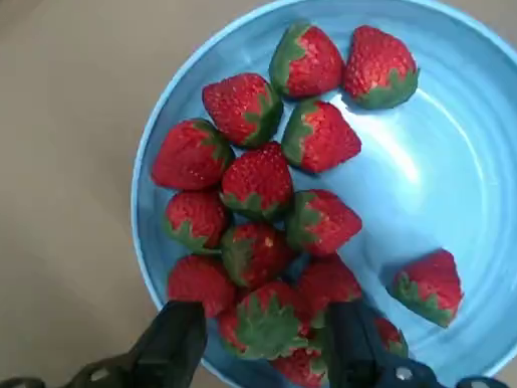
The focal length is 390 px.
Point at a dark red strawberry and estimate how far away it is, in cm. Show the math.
Pixel: (194, 156)
Edges: (179, 189), (210, 124)
Apparent size = √((210 - 179)² + (189 - 124)²) = 72 px
True size ≈ 3.2 cm
Depth = focal length × true size / apparent size = 390 × 3.2 / 72 = 17.3 cm
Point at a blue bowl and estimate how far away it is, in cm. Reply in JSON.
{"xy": [464, 169], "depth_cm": 18.6}
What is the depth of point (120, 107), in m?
0.199
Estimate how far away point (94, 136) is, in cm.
20.2
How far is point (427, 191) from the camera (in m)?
0.189
